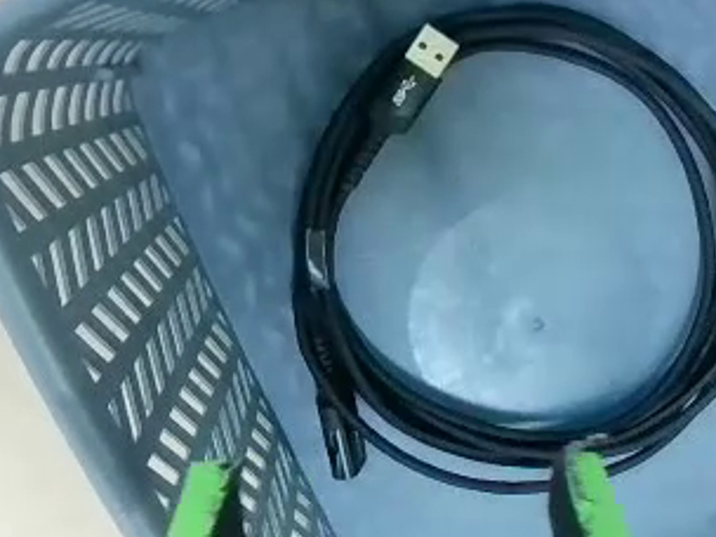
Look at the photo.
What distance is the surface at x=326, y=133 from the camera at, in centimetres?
27.4 cm from the camera.
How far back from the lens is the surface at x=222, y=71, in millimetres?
I'd estimate 269 mm.
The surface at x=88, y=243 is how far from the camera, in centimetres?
Roughly 20.2 cm from the viewpoint.
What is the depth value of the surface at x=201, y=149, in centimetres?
27.6 cm.
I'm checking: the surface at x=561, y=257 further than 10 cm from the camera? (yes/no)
Yes
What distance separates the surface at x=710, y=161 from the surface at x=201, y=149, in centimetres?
It comes to 17.6 cm.
